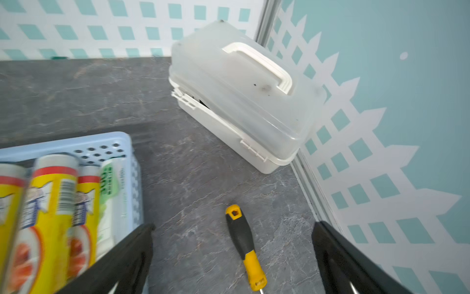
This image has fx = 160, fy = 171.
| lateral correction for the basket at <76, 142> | Left: 20.8 cm. |
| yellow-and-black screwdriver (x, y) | <241, 231> |
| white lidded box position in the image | <241, 96> |
